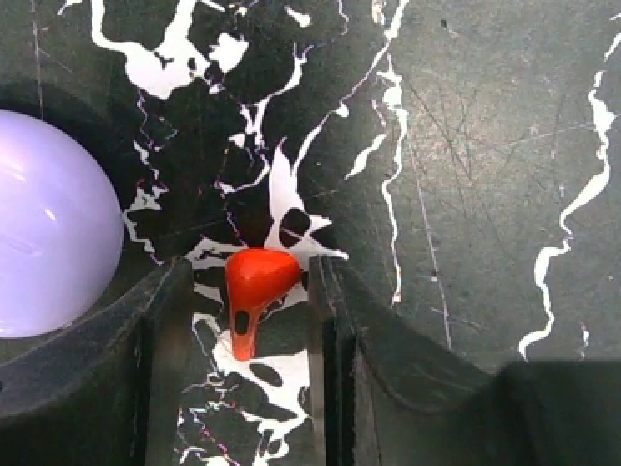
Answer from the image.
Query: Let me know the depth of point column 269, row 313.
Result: 15.9 cm
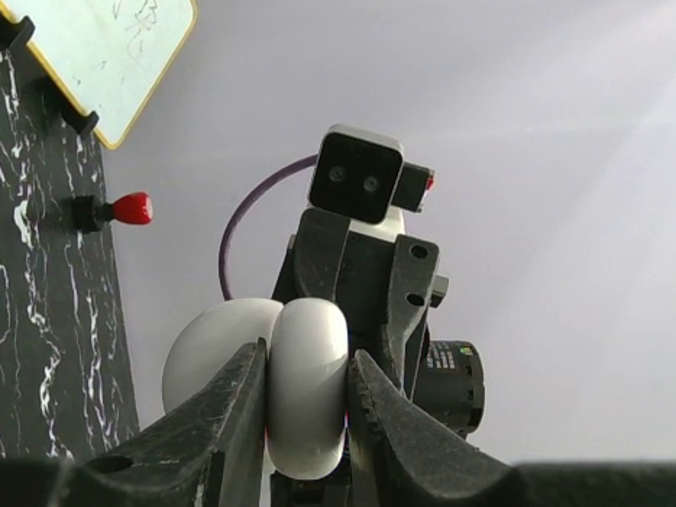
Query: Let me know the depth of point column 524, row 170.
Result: 78.7 cm
